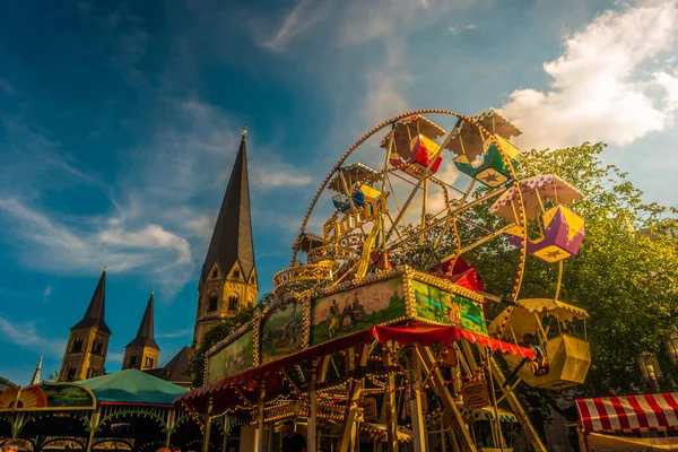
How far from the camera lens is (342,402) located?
19000mm

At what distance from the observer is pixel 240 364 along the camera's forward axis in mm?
13219

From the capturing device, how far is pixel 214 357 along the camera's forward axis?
1595 cm

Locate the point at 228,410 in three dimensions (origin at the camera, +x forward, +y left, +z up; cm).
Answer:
(1731, 446, -749)

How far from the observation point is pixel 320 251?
14.6 metres

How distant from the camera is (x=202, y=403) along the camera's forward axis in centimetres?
1598

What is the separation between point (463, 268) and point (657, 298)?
9.18 metres

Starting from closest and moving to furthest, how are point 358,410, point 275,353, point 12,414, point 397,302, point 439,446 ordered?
point 397,302, point 275,353, point 358,410, point 12,414, point 439,446

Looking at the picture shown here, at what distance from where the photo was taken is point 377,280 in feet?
32.1

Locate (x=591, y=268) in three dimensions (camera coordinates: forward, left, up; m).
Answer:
(18.11, -10.70, -1.80)

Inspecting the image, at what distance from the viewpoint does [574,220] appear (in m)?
11.5

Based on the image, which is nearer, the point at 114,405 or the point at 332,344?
the point at 332,344

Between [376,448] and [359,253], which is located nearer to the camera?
[359,253]

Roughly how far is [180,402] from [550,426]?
77.3 ft

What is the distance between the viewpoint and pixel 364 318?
9711 millimetres

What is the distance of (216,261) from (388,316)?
73.6m

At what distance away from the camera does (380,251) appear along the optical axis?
1456 centimetres

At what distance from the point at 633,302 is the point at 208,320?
66917 mm

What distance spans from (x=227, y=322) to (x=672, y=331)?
110 feet

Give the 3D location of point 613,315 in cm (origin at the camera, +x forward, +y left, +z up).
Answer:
(1759, -1128, -370)

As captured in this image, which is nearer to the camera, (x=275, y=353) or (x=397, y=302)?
(x=397, y=302)

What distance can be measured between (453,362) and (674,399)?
562 cm

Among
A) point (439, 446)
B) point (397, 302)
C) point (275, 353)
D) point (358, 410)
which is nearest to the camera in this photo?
point (397, 302)
